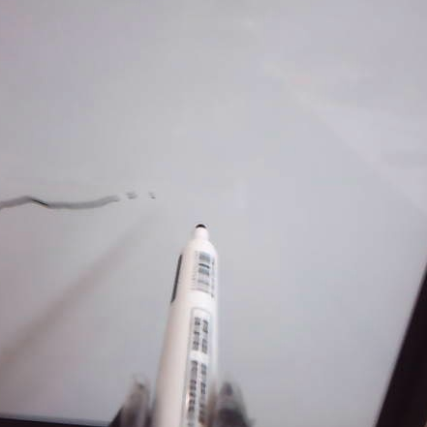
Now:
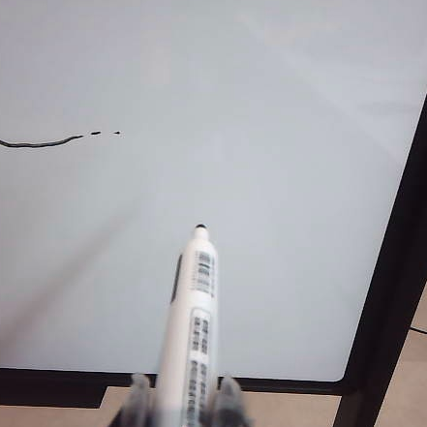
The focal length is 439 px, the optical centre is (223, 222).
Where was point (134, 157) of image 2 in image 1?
[162, 220]
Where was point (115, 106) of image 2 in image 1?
[147, 173]
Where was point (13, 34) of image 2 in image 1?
[54, 105]
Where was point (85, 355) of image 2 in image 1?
[105, 414]
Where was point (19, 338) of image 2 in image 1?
[40, 394]
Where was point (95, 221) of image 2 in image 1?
[122, 280]
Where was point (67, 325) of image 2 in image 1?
[88, 383]
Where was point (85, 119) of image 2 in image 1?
[118, 184]
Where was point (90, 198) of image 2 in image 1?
[118, 258]
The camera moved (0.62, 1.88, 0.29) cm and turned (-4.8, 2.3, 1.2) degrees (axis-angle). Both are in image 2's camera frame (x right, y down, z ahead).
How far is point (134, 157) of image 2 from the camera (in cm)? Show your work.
In image 1: (162, 220)
Lens distortion: small
With the camera's turn undone = (162, 220) rotated by (4.8, -2.3, -1.2) degrees = (143, 184)
Disparity in y = 184 - 157 = 27 px
Pixels from centre = 184 - 222 = -38 px
Depth = (focal length * move down - pixels from centre * move ahead) / disparity = (439 * 1.88 - (-38) * 0.29) / 27 = (825.32 - (-11.02)) / 27 = 836.34 / 27 = 31.0 cm
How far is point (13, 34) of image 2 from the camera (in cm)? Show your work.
In image 1: (54, 105)
Lens distortion: small
With the camera's turn undone = (54, 105) rotated by (4.8, -2.3, -1.2) degrees = (26, 66)
Disparity in y = 66 - 34 = 32 px
Pixels from centre = 66 - 222 = -156 px
Depth = (focal length * move down - pixels from centre * move ahead) / disparity = (439 * 1.88 - (-156) * 0.29) / 32 = (825.32 - (-45.24)) / 32 = 870.56 / 32 = 27.2 cm
